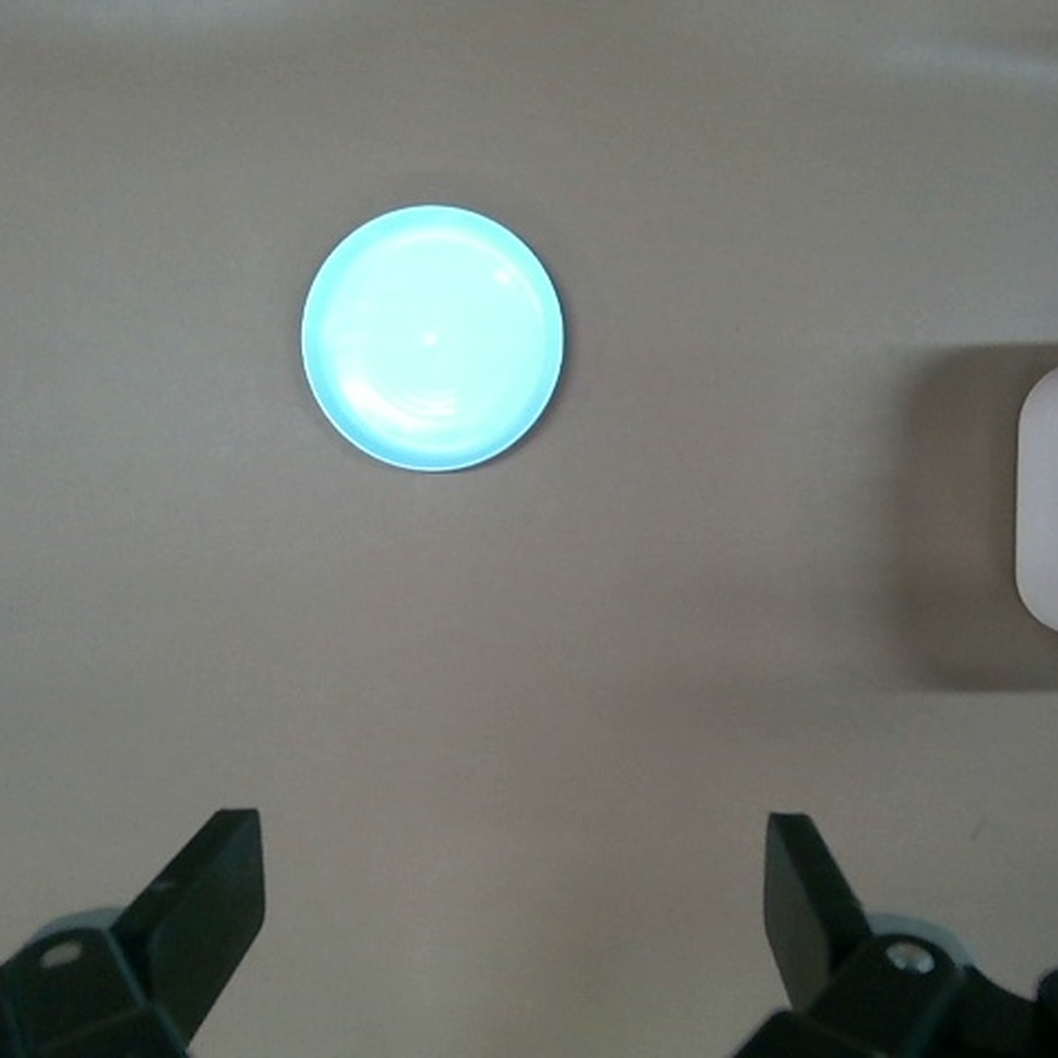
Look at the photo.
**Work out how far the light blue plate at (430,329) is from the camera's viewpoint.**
61.7 cm

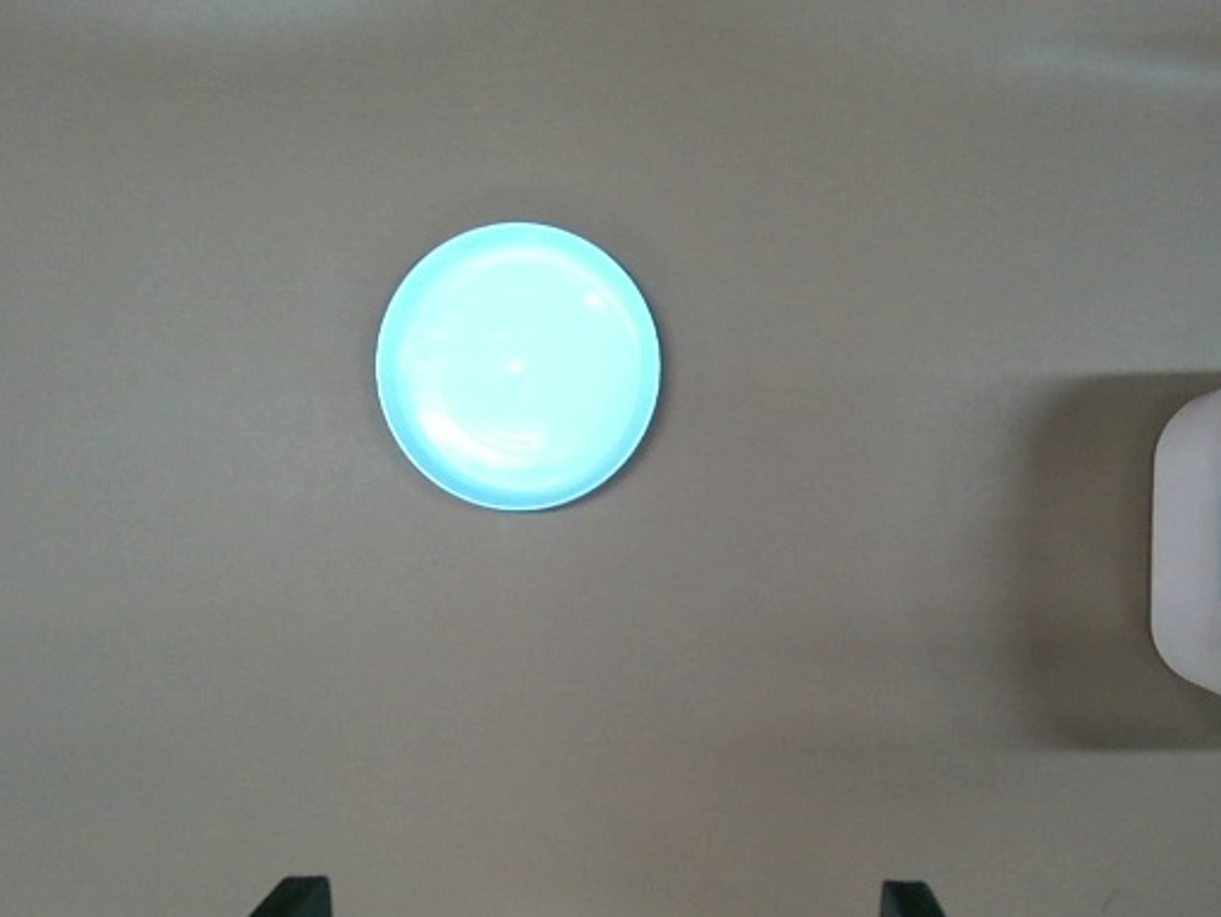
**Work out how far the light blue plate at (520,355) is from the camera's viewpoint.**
61.7 cm

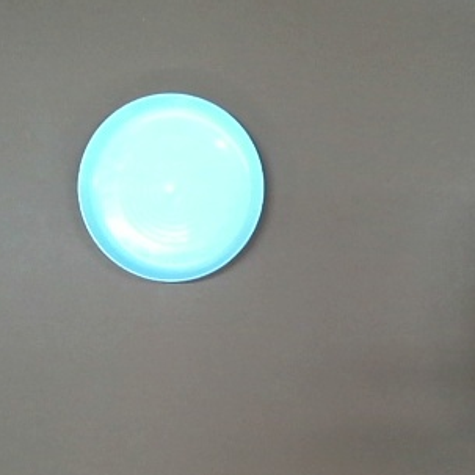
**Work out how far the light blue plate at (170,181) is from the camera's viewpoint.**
61.7 cm

